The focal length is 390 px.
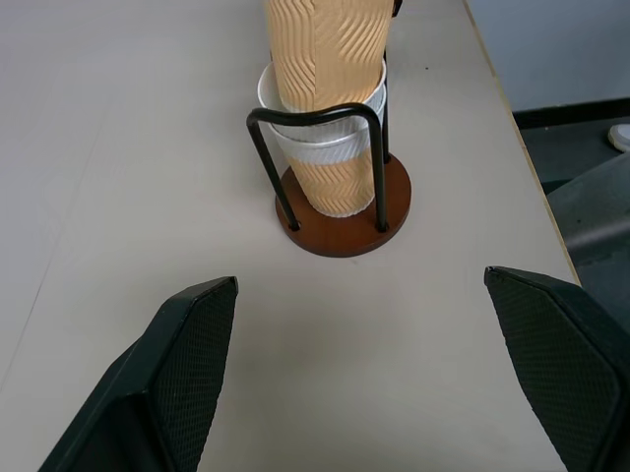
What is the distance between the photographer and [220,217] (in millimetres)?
304

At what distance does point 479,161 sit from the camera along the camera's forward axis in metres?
0.294

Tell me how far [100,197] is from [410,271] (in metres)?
0.268

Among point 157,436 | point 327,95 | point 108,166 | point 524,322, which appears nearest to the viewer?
point 157,436

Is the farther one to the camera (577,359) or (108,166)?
(108,166)

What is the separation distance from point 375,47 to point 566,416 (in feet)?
0.522

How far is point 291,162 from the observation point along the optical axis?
9.31 inches

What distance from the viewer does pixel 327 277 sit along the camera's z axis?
0.886 ft

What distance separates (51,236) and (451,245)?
32.0 cm

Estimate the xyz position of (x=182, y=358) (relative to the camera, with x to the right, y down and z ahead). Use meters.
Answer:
(-0.024, 0.022, 0.070)

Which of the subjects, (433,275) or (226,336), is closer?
(226,336)

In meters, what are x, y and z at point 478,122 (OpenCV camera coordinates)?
(0.132, -0.094, 0.312)

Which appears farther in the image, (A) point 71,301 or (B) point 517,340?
(A) point 71,301

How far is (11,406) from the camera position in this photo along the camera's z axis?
260mm

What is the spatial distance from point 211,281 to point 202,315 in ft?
0.058

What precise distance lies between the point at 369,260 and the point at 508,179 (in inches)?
4.72

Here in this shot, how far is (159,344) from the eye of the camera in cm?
6.7

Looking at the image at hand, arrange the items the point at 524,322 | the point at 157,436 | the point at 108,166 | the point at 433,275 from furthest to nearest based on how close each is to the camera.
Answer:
1. the point at 108,166
2. the point at 433,275
3. the point at 524,322
4. the point at 157,436

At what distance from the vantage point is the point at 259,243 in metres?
0.289

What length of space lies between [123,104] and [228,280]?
36.8 cm

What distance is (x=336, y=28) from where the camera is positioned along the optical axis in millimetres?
158

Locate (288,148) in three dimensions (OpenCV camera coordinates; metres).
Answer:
(-0.015, -0.051, 0.220)

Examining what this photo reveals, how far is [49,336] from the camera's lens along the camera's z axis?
279 millimetres
